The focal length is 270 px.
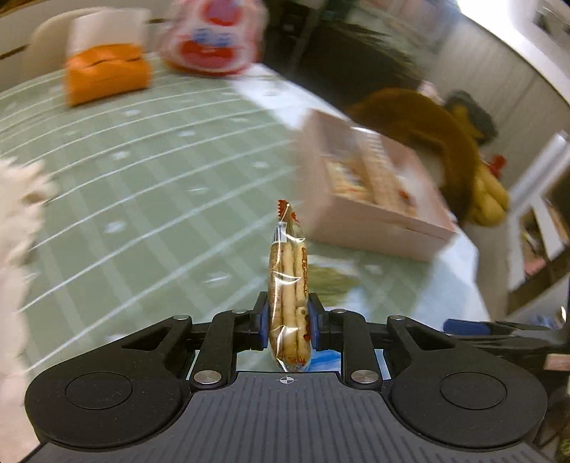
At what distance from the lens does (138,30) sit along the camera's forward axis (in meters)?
0.302

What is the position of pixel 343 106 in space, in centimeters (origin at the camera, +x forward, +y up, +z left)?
(202.2, 109.0, -49.1)

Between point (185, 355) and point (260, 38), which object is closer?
point (185, 355)

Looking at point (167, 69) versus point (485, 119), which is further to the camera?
point (485, 119)

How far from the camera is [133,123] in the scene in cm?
30.9

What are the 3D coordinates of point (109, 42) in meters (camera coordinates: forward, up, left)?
(0.274, 0.316, 0.289)

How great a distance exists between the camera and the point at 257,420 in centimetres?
4.6

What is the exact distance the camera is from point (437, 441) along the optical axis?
0.035 m

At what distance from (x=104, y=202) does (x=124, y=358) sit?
0.732 feet

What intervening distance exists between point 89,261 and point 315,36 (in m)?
2.438

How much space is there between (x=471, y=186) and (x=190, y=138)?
750 mm

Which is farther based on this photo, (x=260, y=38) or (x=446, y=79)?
(x=446, y=79)

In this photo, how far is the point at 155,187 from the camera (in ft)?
0.847

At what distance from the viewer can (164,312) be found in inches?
7.41

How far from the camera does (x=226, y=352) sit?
0.072 m

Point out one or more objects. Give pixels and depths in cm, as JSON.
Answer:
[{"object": "orange tissue box", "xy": [106, 73], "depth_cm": 29.2}, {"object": "yellow rice-cracker packet", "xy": [288, 285], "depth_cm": 13.4}, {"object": "red-and-white rabbit bag", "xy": [214, 36], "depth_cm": 40.3}]

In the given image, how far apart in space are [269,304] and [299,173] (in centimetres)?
24.6

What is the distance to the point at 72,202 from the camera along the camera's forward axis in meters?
0.206
